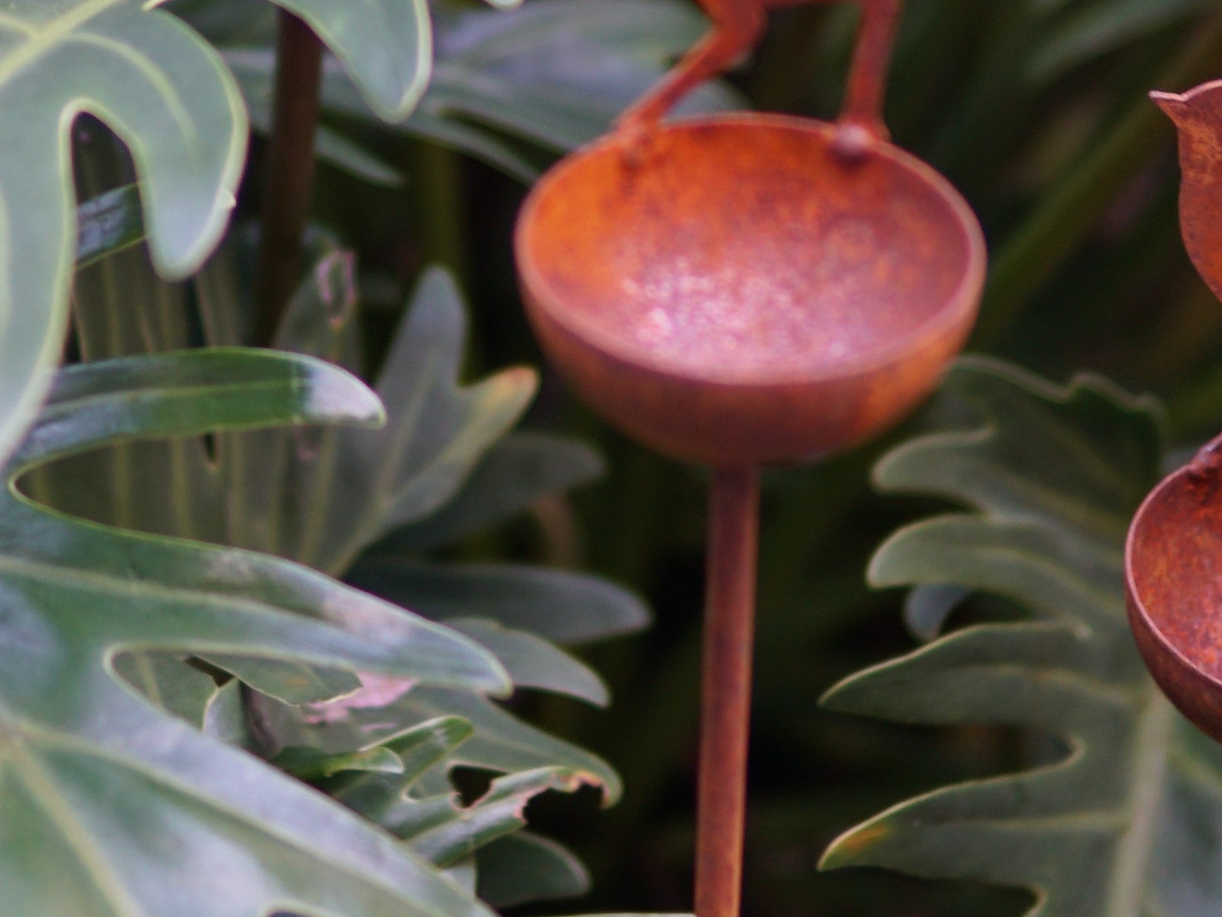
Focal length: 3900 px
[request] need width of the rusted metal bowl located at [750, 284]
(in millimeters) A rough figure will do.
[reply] 78 millimeters
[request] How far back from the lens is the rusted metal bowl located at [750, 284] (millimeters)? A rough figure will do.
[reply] 663 millimeters
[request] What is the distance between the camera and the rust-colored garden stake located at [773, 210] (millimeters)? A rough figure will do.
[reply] 670 millimeters
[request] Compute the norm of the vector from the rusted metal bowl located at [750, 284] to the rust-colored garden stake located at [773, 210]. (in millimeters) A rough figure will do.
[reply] 15 millimeters
